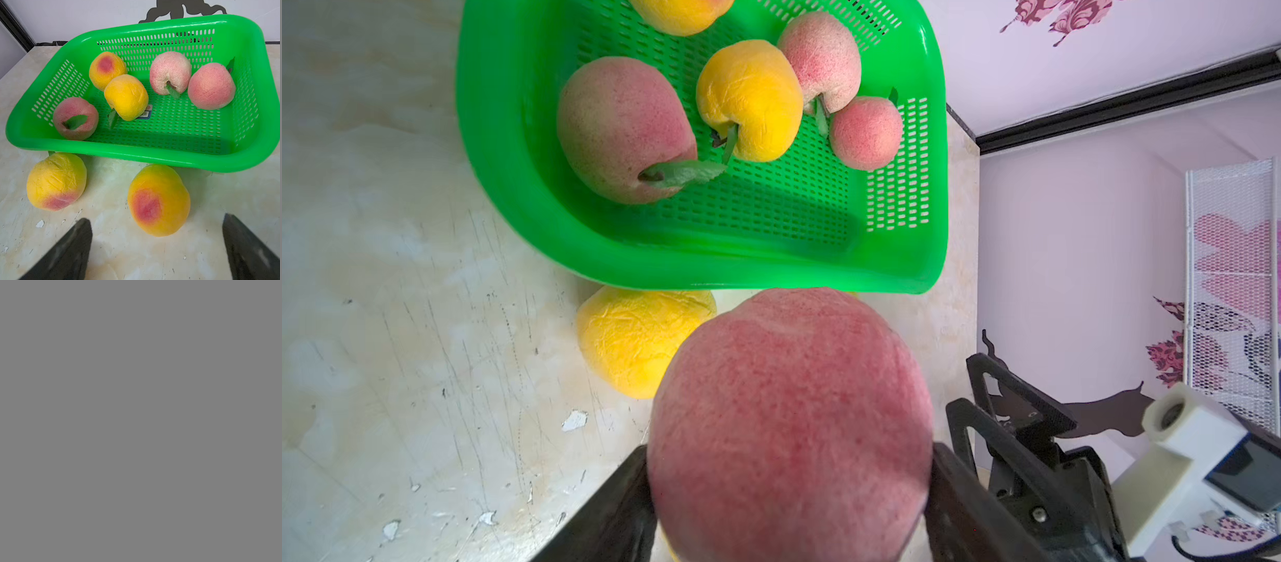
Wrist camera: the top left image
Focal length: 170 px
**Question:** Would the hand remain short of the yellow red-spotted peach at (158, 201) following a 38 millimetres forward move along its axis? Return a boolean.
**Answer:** True

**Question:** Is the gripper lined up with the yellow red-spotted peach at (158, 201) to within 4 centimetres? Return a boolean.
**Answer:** False

